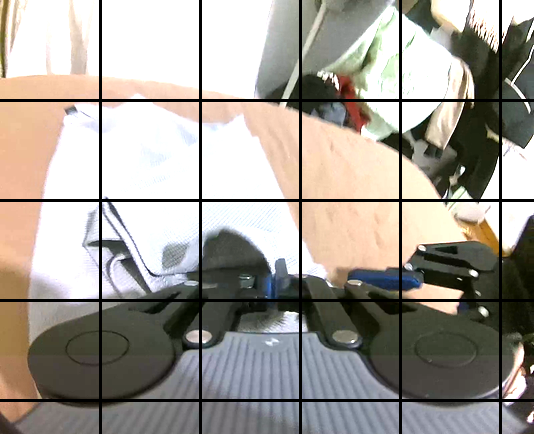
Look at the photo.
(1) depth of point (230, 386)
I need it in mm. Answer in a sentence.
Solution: The camera is separated from point (230, 386) by 49 mm.
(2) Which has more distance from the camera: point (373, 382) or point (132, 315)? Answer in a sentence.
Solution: Comparing point (373, 382) and point (132, 315), the more distant object is point (132, 315).
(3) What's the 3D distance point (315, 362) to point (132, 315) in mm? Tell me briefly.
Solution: Straight-line distance, point (315, 362) to point (132, 315): 59 mm.
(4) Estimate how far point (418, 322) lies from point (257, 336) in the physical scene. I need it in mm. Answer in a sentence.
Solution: In the real scene, point (257, 336) and point (418, 322) are separated by 51 mm, point to point.
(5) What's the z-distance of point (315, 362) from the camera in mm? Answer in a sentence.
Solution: The photo places point (315, 362) at a depth of 57 mm.
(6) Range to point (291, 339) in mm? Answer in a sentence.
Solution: Relative to the camera, point (291, 339) sits at a depth of 66 mm.
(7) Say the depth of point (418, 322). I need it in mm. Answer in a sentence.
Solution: The photo places point (418, 322) at a depth of 65 mm.
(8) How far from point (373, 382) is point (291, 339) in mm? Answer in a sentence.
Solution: As the crow flies, point (291, 339) to point (373, 382) is 27 mm.
